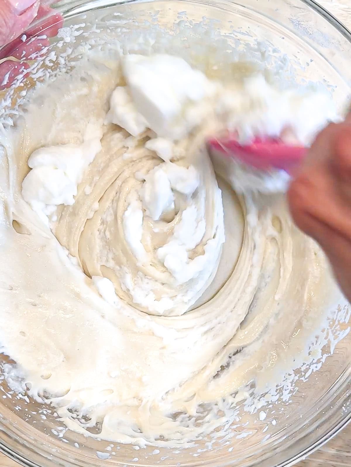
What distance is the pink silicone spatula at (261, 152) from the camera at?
It's roughly 30.3 cm from the lens.
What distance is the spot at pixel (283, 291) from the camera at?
It's roughly 34.4 cm from the lens.
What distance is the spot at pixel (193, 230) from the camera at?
It's roughly 35.2 cm from the lens.
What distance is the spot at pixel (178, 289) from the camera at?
It's roughly 35.7 cm from the lens.
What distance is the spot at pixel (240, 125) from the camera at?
It's roughly 32.4 cm from the lens.
